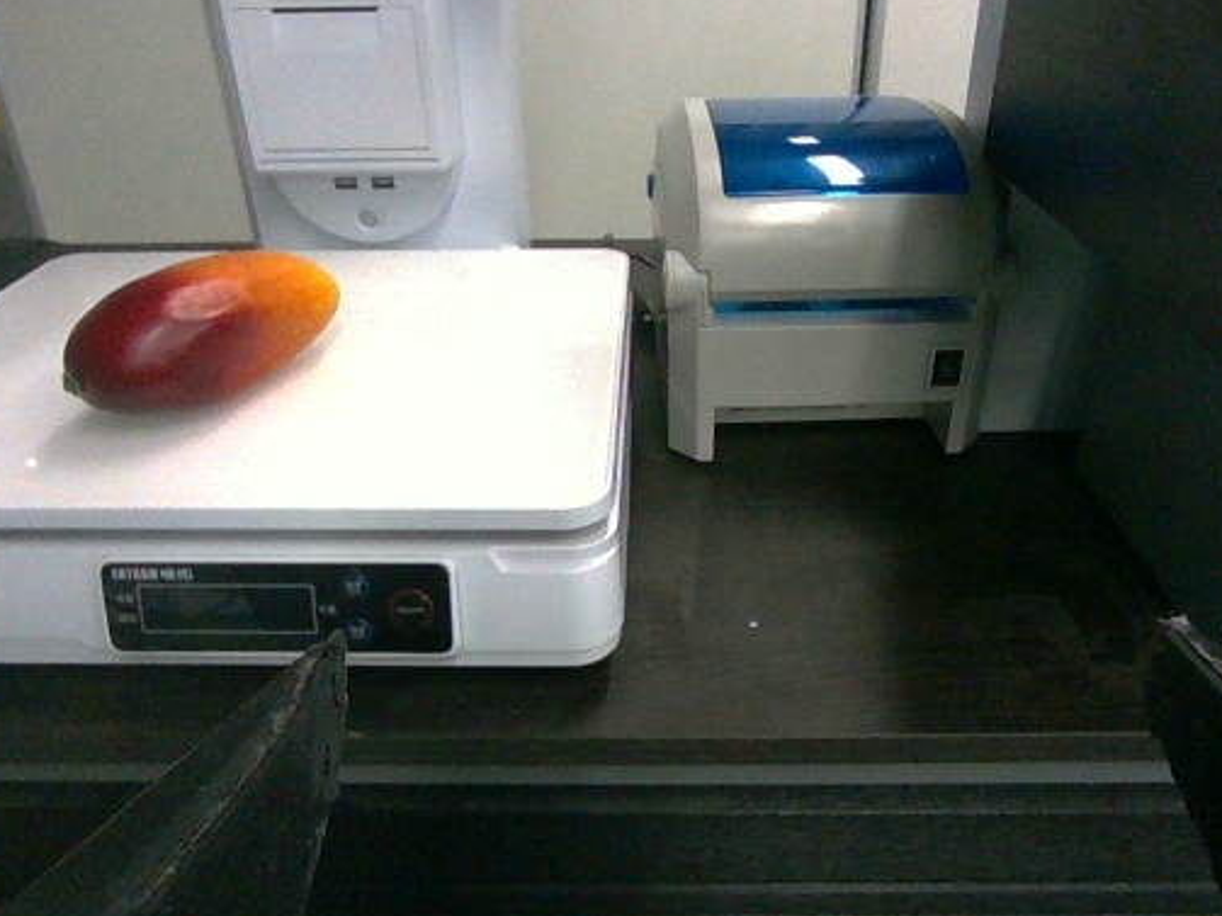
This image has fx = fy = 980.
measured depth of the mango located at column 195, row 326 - 0.390 m
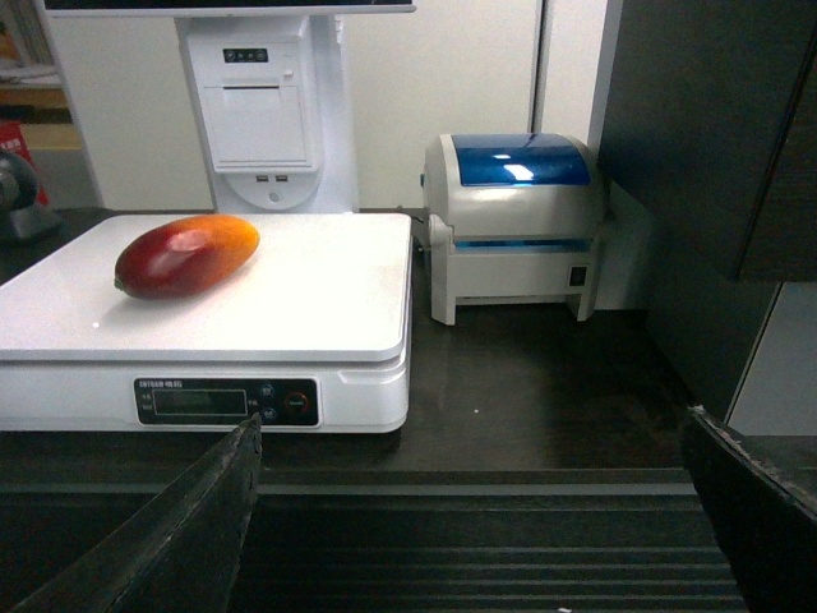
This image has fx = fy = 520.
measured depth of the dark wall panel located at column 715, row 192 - 0.296 m
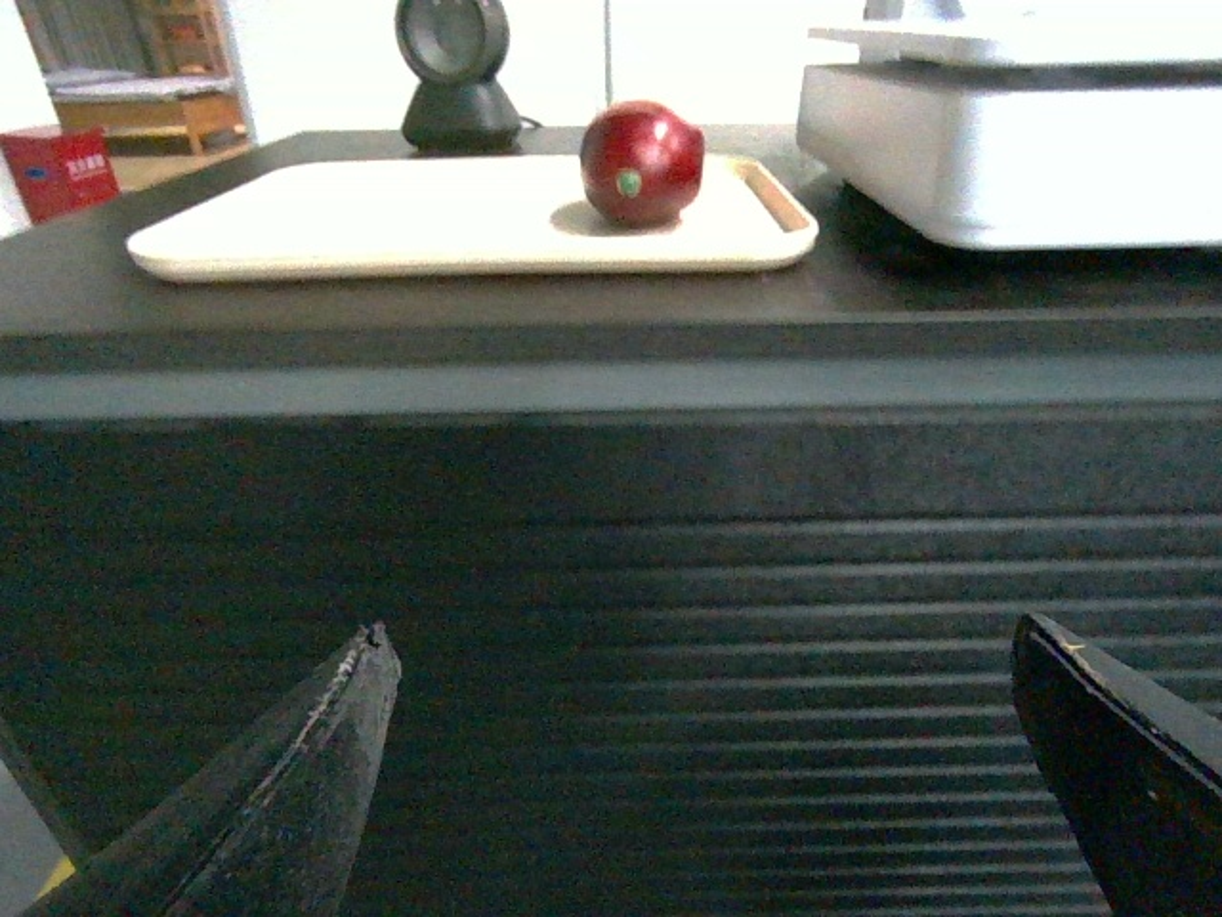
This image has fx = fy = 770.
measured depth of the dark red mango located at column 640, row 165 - 0.354 m
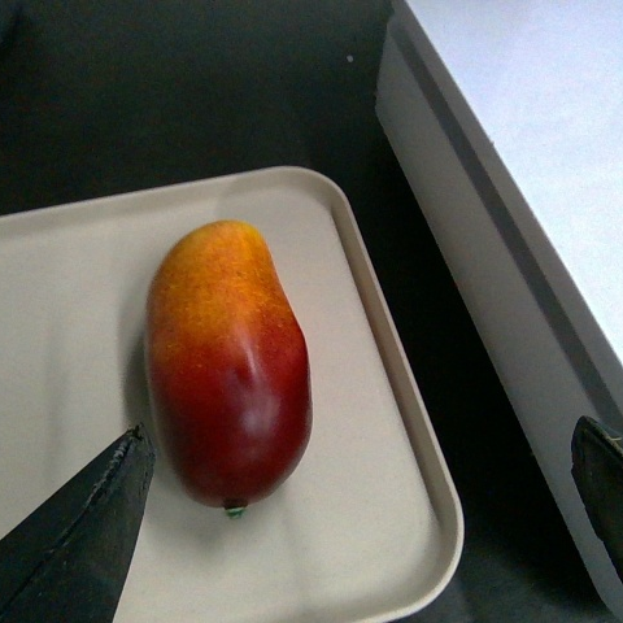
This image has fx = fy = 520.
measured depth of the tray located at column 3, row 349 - 0.240 m
